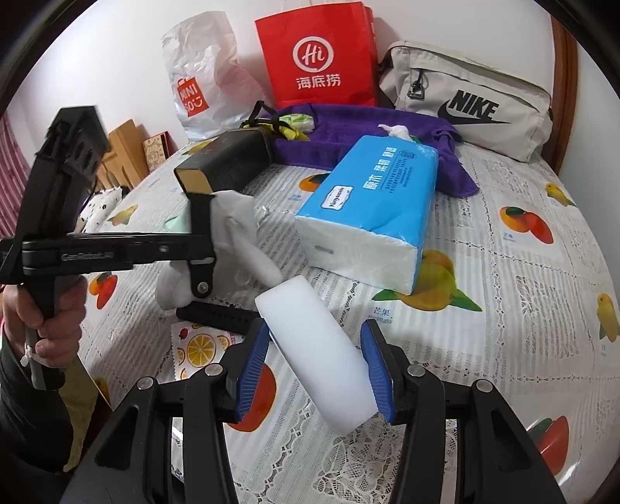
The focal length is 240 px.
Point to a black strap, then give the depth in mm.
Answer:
(217, 316), 178 mm

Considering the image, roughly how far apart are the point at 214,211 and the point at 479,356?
232mm

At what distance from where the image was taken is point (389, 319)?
6.38 inches

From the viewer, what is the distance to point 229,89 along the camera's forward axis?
39.4 centimetres

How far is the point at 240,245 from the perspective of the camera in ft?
0.623

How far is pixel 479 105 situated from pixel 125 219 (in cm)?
67.1

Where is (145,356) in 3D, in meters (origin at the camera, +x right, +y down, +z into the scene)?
(-0.153, 0.083, 0.163)

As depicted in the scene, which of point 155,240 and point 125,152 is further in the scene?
point 125,152

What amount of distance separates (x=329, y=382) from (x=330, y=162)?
0.274 metres

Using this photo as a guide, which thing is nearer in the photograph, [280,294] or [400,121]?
[280,294]

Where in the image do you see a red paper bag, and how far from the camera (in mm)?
(318,58), 351 mm

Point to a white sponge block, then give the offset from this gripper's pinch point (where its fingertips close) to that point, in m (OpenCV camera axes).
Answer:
[318,360], offset (0.000, 0.007, -0.028)

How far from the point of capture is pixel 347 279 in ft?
0.625

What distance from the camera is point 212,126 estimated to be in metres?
0.464

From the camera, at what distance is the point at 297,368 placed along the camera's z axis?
4.00 inches

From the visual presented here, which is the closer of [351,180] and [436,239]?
[351,180]

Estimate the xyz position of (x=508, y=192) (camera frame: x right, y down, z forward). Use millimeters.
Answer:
(267, -98, 237)

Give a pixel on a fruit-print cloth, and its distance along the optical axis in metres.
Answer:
[197, 349], 0.161 metres

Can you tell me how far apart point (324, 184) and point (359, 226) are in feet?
0.184

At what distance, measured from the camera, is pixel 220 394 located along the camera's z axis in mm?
68

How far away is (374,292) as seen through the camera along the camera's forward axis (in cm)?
17.9

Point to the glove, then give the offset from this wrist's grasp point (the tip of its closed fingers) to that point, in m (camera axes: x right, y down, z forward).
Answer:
[236,229], offset (-0.067, -0.065, 0.060)

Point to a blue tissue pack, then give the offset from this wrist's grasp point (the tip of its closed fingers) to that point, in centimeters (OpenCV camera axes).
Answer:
[371, 209], offset (3.6, -7.2, 2.4)
